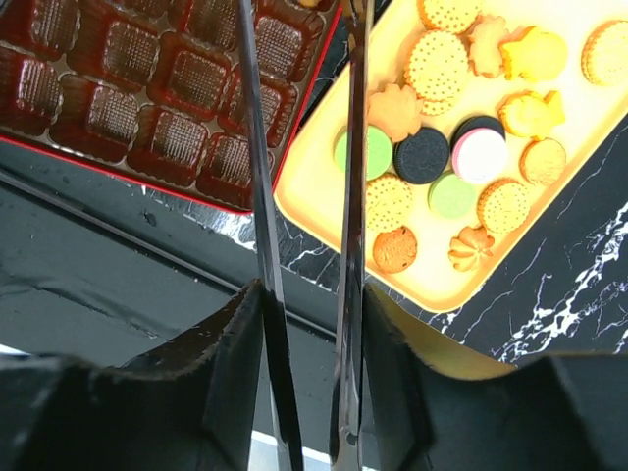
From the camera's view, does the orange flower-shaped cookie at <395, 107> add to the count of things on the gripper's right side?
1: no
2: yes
2: yes
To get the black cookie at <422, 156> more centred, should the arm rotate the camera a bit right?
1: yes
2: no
1: yes
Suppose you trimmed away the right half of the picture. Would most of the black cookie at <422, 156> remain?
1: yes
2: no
2: no
